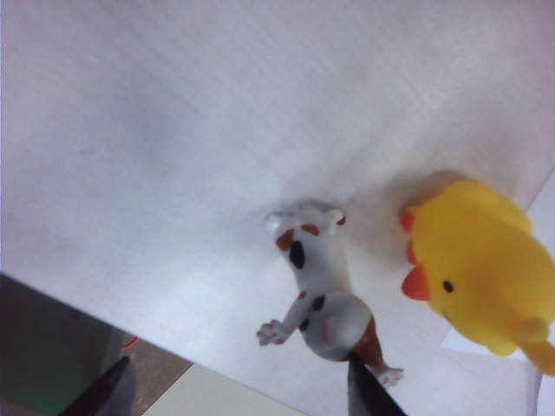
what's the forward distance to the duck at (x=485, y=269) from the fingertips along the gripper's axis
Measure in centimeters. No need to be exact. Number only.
2
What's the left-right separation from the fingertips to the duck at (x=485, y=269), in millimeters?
right: 63
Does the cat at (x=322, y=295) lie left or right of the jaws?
right
